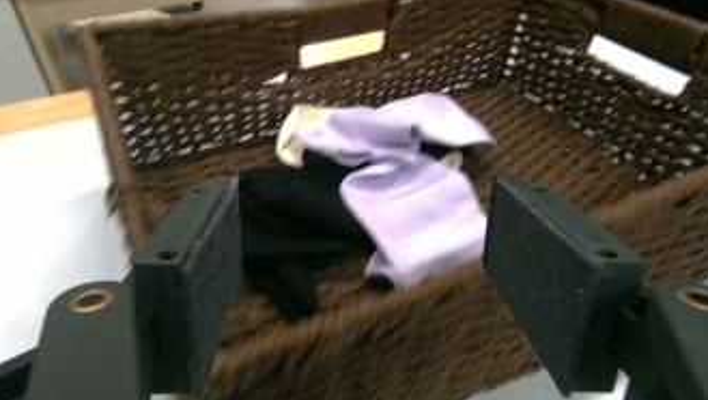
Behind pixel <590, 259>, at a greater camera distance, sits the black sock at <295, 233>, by 0.220 m.
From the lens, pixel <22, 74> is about 1.294 m away.
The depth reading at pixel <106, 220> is 0.321 m.
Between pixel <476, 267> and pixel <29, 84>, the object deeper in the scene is pixel <29, 84>.
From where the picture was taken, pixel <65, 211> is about 0.324 m away.
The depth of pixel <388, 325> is 0.154 m.
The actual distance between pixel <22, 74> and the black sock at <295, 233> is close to 1.434 m.
